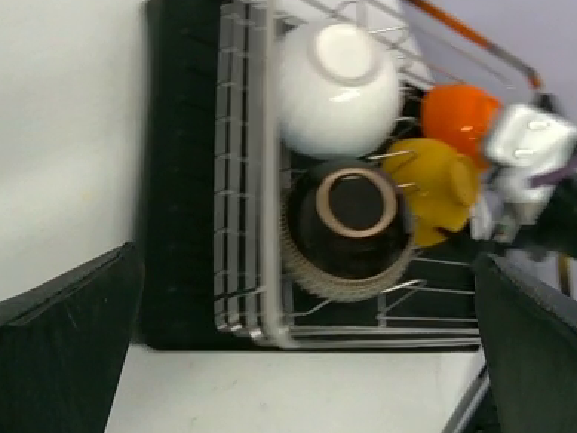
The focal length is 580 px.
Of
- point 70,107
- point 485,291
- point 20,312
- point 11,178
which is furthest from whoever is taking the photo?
point 70,107

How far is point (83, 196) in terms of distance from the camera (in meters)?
0.426

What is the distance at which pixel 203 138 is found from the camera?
0.459 meters

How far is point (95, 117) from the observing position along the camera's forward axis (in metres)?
0.443

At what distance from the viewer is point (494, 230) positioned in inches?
15.83

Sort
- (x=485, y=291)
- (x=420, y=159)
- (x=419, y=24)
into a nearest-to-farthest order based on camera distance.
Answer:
1. (x=485, y=291)
2. (x=420, y=159)
3. (x=419, y=24)

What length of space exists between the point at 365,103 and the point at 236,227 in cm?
13.3

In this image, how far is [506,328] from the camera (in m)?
0.121

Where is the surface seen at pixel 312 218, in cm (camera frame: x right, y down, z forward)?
(1.7, 0.1, 40.6)

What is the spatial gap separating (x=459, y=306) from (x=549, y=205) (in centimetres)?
25.5

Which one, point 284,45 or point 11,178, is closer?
point 11,178

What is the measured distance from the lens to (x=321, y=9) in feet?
2.039

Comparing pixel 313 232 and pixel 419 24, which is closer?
pixel 313 232

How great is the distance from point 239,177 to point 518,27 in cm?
47.8

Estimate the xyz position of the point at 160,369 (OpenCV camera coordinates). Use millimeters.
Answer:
(-94, 113, 440)

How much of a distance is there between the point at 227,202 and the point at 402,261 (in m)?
0.138

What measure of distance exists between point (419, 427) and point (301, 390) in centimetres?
17.4

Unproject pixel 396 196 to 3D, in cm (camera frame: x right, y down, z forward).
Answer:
(7.8, -1.5, 41.5)

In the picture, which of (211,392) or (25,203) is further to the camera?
(211,392)

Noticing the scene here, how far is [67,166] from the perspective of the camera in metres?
0.422

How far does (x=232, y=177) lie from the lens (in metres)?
0.440

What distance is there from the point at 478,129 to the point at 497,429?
0.345 metres

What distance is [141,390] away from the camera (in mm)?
428
